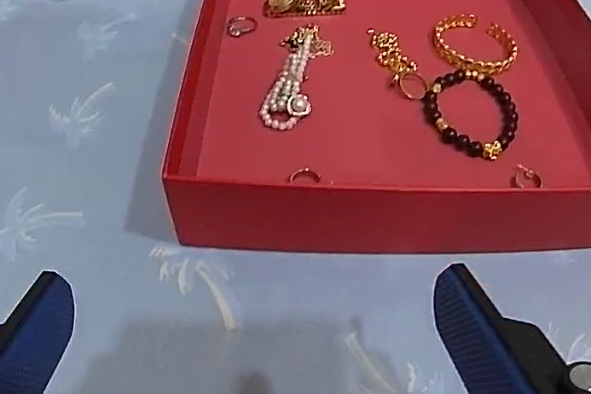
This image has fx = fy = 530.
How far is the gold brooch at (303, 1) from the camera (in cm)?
37.6
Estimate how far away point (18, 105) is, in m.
0.308
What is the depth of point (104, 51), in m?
0.347
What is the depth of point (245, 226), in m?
0.217
